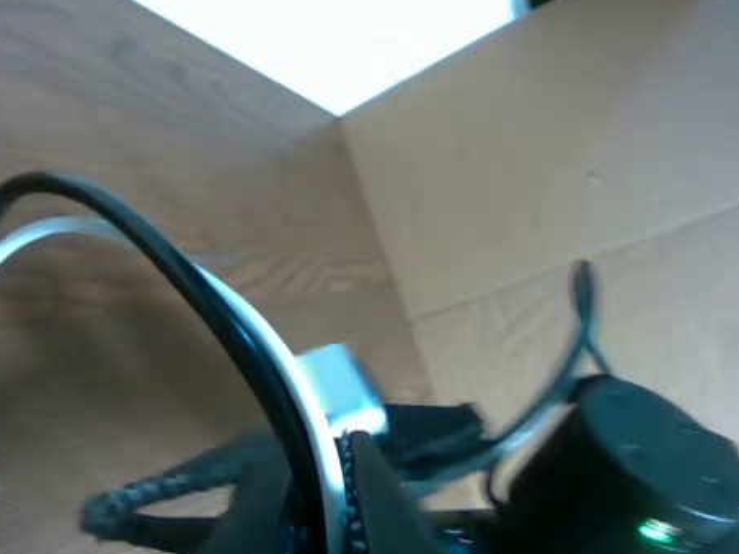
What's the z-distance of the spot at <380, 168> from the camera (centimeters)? 99.2
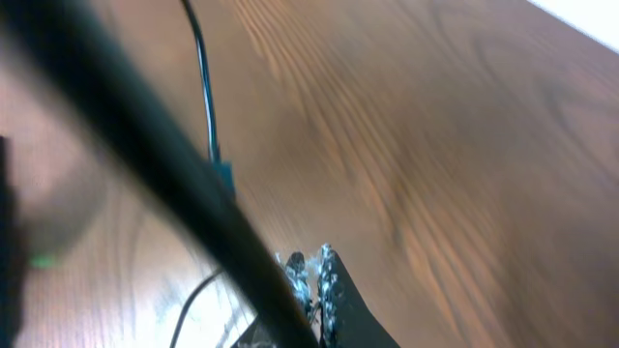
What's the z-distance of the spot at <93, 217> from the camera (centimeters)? 37.2
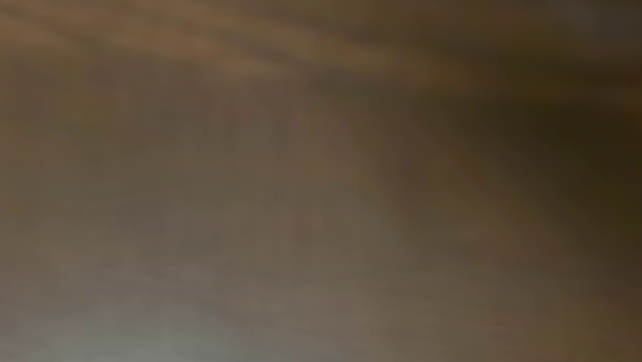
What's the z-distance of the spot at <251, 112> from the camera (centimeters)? 30.1
